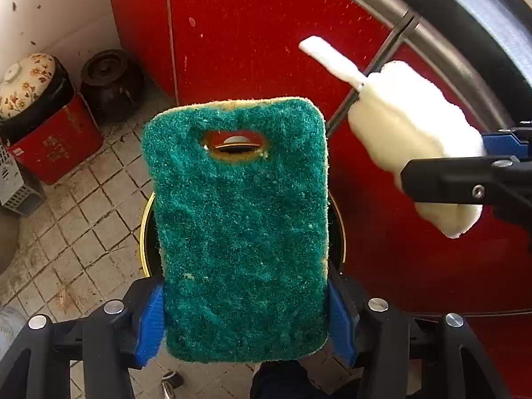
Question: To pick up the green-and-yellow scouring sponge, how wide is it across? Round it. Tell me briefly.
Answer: Just about 6 cm.

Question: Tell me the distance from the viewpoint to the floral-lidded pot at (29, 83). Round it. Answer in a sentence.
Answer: I'd estimate 51 cm.

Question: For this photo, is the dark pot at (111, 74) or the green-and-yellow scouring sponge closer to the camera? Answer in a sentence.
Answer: The green-and-yellow scouring sponge is closer to the camera.

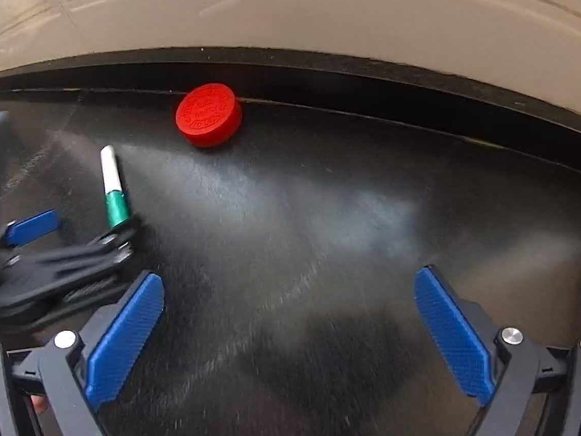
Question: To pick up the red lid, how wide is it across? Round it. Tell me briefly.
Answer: Just about 5 cm.

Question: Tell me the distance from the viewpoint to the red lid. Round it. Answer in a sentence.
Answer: I'd estimate 22 cm.

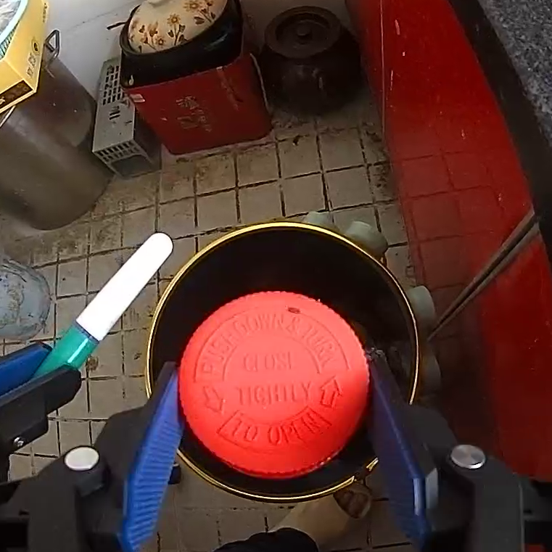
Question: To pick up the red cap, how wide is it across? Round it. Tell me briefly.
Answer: Just about 5 cm.

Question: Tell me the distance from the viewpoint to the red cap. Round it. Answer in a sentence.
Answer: I'd estimate 10 cm.

